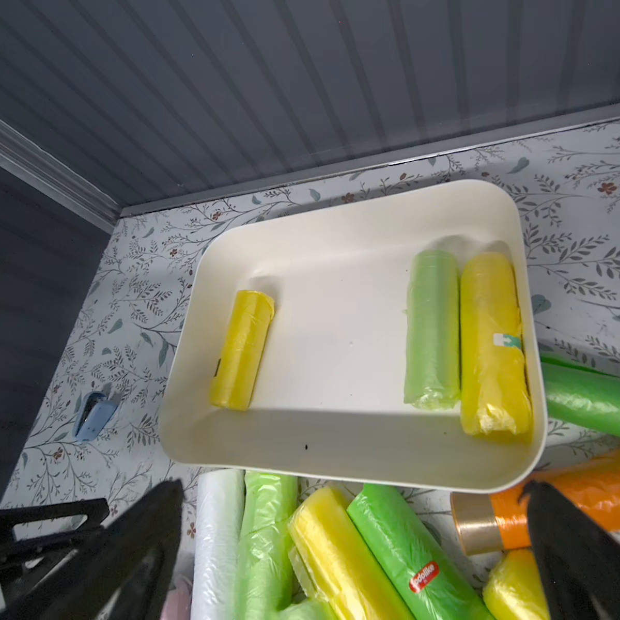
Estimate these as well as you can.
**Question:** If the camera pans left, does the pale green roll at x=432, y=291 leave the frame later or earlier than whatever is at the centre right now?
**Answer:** Earlier

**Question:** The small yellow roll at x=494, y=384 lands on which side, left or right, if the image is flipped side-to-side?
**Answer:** Left

